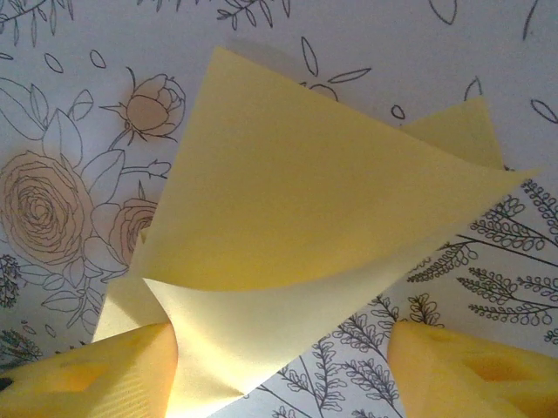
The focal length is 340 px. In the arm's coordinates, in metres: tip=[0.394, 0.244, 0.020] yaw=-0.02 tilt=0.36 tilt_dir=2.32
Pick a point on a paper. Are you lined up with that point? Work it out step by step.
Paper: at (280, 228)
Going straight down, the gripper lands at: (285, 338)
Error right in the picture ≈ -0.002 m
Error up in the picture ≈ 0.031 m
Picture right, in the arm's axes = (cos(yaw), sin(yaw)) = (cos(-0.02), sin(-0.02)) = (1.000, -0.020)
Picture up, in the arm's axes = (-sin(yaw), cos(yaw)) = (0.020, 1.000)
Move = error right × picture right + error up × picture up = -0.002 × (1.000, -0.020) + 0.031 × (0.020, 1.000) = (-0.001, 0.031) m
Goal = tip + move = (0.394, 0.244) + (-0.001, 0.031) = (0.393, 0.275) m
Length of the move = √((-0.001)² + 0.031²) = 0.031 m
Lined up (within 0.02 m)? 0.031 ≥ 0.02, so no
